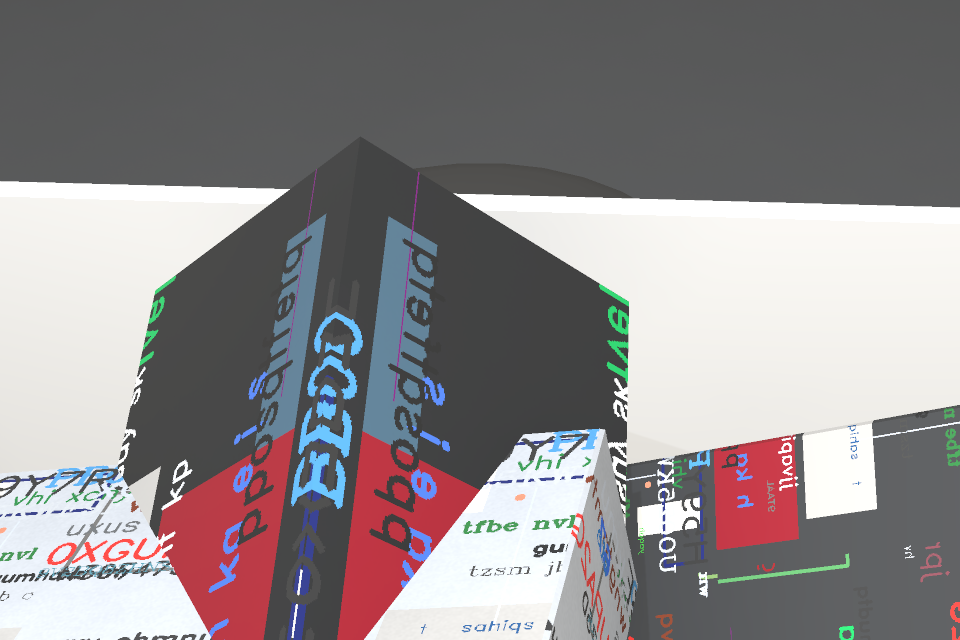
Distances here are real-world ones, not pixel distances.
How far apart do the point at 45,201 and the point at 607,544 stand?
173mm

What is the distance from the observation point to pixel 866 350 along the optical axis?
1.363ft

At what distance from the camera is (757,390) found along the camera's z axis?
43.0 centimetres

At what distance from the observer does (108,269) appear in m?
0.43

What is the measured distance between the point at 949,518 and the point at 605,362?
0.08m

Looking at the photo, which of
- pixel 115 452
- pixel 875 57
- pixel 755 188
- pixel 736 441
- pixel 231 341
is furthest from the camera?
pixel 875 57

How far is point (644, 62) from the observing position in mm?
724

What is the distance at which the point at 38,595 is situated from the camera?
12.54 inches

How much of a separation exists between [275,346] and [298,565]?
5.5 cm

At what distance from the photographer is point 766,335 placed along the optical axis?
1.366ft

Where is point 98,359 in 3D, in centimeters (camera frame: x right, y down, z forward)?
(-9.9, 1.0, 45.4)

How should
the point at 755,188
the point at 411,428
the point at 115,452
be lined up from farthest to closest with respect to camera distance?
the point at 755,188
the point at 115,452
the point at 411,428

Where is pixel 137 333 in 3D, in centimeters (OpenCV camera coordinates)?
(-8.7, 0.3, 44.5)

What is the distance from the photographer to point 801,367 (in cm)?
42.2

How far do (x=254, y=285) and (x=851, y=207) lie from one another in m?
0.14

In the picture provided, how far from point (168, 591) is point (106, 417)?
0.17 meters

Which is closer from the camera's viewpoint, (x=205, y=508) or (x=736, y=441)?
(x=205, y=508)

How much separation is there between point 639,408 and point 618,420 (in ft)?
0.28

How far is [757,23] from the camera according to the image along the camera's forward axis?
29.07 inches

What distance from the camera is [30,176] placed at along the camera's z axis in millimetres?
700

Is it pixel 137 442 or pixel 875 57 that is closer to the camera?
pixel 137 442

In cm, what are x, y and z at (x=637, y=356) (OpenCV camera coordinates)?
(3.9, 0.9, 42.7)
